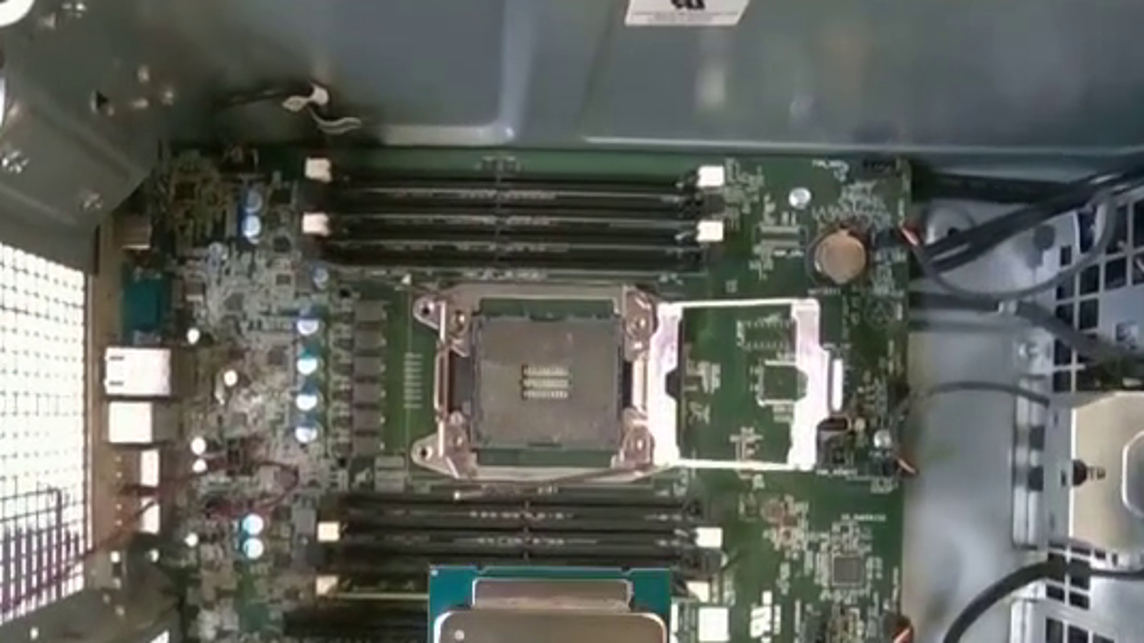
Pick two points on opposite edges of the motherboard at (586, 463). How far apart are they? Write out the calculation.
Actual size ≈ 28.1 cm
Opposite edges: (182, 452), (906, 472)
Size in pixels = sqrt((906 - 182)^2 + (472 - 452)^2) = 724 px
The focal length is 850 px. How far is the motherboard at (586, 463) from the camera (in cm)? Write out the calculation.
Depth = focal length * actual size / size in pixels = 850 * 28.1 / 724 = 33.0 cm
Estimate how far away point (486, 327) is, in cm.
33.0
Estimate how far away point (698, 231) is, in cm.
31.5
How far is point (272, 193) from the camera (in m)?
0.331
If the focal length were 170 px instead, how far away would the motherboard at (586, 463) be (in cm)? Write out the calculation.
Depth = focal length * actual size / size in pixels = 170 * 28.1 / 724 = 6.6 cm
